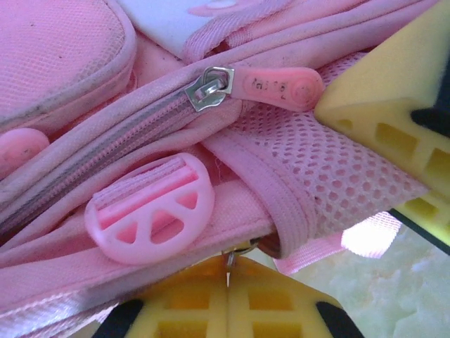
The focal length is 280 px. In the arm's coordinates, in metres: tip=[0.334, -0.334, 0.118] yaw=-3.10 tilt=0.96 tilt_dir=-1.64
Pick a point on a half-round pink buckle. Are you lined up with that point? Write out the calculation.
Half-round pink buckle: pixel (150, 209)
Going straight down, the gripper lands at: (228, 255)
Gap right in the picture ≈ -0.024 m
Gap up in the picture ≈ 0.004 m
Picture right, in the arm's axes = (cos(yaw), sin(yaw)) = (cos(-3.10), sin(-3.10)) = (-0.999, -0.042)
Picture up, in the arm's axes = (-sin(yaw), cos(yaw)) = (0.042, -0.999)
Move = gap right × picture right + gap up × picture up = -0.024 × (-0.999, -0.042) + 0.004 × (0.042, -0.999) = (0.024, -0.003) m
Goal = tip + move = (0.334, -0.334) + (0.024, -0.003) = (0.358, -0.337) m
Length of the move = √(0.024² + (-0.003)²) = 0.024 m
Lined up (within 0.02 m)? 0.024 ≥ 0.02, so no
